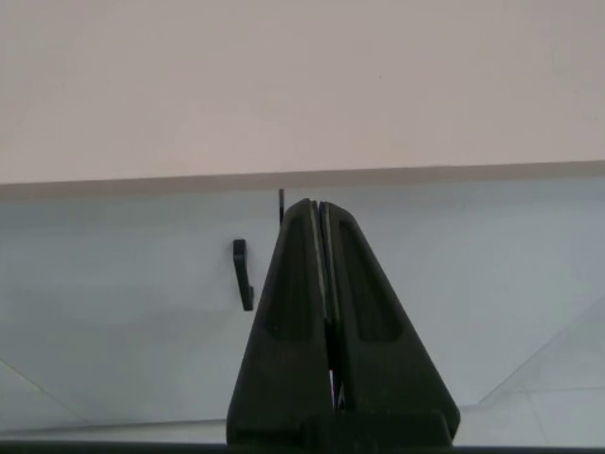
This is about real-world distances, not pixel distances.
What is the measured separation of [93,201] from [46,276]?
5.35 inches

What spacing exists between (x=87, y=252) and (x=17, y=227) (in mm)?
61

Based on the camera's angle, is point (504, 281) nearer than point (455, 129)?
No

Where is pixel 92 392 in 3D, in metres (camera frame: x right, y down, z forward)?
(-0.338, 0.268, 0.646)

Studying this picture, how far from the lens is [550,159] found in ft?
1.035

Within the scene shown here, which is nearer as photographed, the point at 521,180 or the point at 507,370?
the point at 521,180

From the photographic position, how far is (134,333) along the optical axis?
19.87 inches

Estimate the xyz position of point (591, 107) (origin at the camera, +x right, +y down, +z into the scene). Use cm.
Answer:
(24.5, -10.1, 35.4)

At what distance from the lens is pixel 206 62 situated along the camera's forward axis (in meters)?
0.392

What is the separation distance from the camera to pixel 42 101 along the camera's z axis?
0.343 m

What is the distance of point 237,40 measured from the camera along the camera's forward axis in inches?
16.67

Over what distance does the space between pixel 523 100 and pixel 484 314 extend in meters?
0.266

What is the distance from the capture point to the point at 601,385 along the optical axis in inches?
35.19

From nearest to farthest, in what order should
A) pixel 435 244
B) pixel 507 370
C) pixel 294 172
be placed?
1. pixel 294 172
2. pixel 435 244
3. pixel 507 370

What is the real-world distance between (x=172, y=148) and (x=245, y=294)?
18.4 centimetres

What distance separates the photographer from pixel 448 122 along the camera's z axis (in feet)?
1.114

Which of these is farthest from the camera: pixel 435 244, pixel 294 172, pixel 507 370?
pixel 507 370

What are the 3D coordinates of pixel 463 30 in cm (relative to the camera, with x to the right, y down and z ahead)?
(17.2, -21.0, 44.3)

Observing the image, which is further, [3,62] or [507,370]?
[507,370]

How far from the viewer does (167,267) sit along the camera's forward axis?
1.340ft

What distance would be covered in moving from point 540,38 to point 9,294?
2.004 ft

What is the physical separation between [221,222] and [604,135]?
322mm

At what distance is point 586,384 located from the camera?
0.894 m
